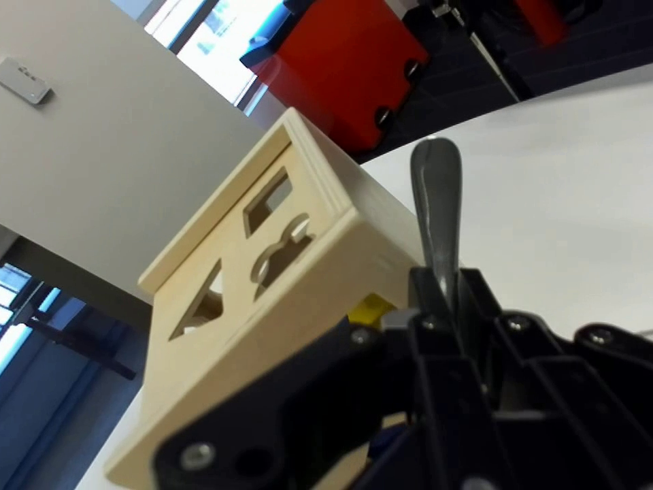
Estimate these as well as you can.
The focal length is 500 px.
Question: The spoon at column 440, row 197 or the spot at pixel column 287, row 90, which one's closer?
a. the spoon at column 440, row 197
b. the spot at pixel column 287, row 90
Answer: a

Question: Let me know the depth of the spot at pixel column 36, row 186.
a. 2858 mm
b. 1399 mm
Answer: b

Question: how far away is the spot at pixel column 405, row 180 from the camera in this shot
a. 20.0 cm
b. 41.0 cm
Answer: b

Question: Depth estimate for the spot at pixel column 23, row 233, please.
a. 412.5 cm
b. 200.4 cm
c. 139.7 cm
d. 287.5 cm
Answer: c

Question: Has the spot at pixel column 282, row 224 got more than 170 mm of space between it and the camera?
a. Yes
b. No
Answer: a

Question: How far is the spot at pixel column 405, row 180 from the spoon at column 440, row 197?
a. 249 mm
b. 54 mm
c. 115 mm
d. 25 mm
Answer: a

